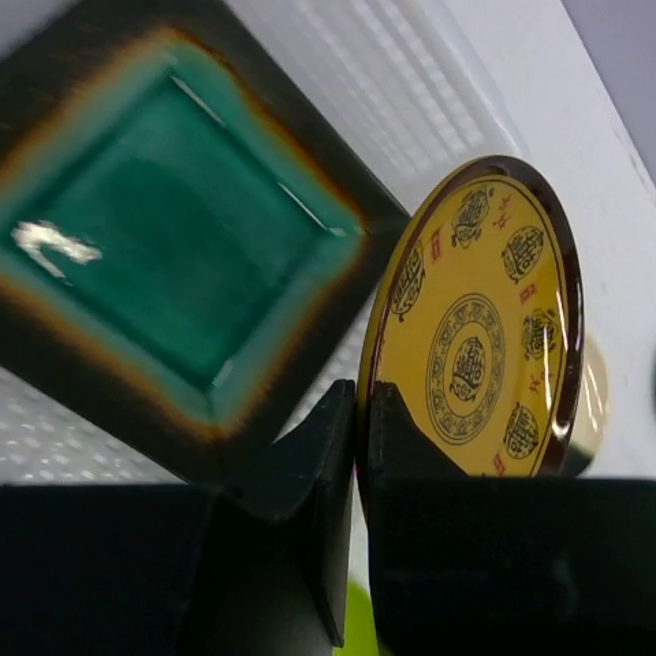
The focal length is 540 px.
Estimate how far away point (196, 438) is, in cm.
26.6
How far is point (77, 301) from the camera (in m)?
0.241
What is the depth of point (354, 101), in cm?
32.3
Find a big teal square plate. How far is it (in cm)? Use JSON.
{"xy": [170, 239], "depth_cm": 26.6}
